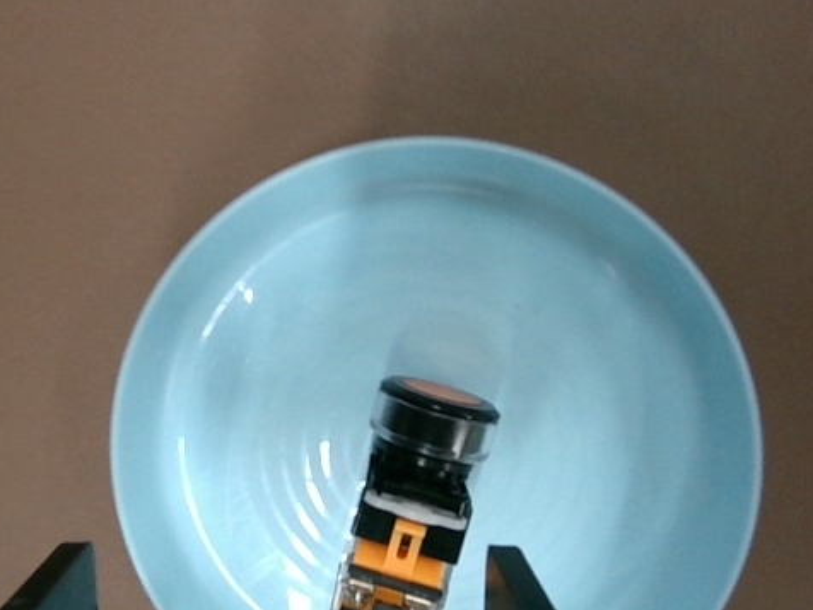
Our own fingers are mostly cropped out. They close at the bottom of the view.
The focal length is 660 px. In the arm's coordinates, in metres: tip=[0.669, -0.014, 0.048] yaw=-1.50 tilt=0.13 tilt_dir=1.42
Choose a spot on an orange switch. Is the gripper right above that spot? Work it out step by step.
Orange switch: at (412, 515)
Spot straight below the gripper: (318, 520)
Gap right in the picture ≈ 0.029 m
Gap up in the picture ≈ 0.014 m
Picture right, in the arm's axes = (cos(yaw), sin(yaw)) = (cos(-1.50), sin(-1.50)) = (0.071, -0.997)
Picture up, in the arm's axes = (-sin(yaw), cos(yaw)) = (0.997, 0.071)
Move = gap right · picture right + gap up · picture up = 0.029 · (0.071, -0.997) + 0.014 · (0.997, 0.071) = (0.016, -0.028) m
New position = tip + move = (0.669, -0.014) + (0.016, -0.028) = (0.685, -0.042) m
Distance to move = √(0.016² + (-0.028)²) = 0.032 m
Lined up (within 0.02 m)? 0.032 ≥ 0.02, so no
